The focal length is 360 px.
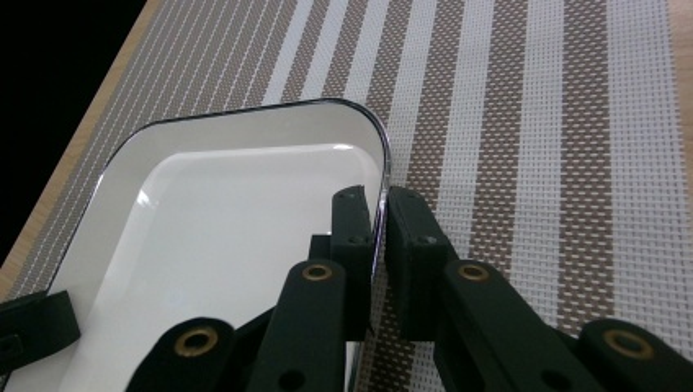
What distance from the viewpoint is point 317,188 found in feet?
0.44

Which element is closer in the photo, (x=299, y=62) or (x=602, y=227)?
(x=602, y=227)

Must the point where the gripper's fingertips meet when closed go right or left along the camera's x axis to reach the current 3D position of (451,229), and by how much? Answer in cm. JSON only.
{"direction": "right", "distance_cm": 2.3}

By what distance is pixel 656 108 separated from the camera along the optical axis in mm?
95

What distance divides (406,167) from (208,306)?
9.0 centimetres

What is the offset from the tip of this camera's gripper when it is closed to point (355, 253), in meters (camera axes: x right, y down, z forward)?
(-0.007, 0.005, -0.043)

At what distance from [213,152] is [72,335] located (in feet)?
0.32

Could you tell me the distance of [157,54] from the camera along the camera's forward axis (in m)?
0.24

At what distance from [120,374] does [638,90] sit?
19.6 centimetres

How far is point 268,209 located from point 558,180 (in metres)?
0.10

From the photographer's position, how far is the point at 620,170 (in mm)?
93

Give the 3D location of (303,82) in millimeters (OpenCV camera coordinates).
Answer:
(-20, -52, 164)

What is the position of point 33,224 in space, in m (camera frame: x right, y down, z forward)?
(-0.202, 0.019, 0.228)

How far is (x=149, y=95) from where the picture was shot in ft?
0.74

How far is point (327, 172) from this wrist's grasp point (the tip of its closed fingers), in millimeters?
27

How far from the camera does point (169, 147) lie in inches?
7.03

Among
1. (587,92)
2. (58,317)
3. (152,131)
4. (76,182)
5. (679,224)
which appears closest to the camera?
(679,224)

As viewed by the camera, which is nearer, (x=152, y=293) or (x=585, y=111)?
(x=585, y=111)

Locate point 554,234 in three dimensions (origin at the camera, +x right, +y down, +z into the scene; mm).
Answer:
(56, 10, 94)

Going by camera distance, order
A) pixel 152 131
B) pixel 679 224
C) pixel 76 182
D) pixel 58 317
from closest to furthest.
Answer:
pixel 679 224
pixel 58 317
pixel 152 131
pixel 76 182

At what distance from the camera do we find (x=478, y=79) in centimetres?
12.4

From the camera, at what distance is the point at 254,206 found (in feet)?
0.48

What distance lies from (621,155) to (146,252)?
7.25 inches

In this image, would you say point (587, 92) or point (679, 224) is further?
point (587, 92)

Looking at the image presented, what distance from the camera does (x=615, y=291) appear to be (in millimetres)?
84

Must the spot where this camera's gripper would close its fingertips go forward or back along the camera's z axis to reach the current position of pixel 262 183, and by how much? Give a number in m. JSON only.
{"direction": "forward", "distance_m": 0.037}
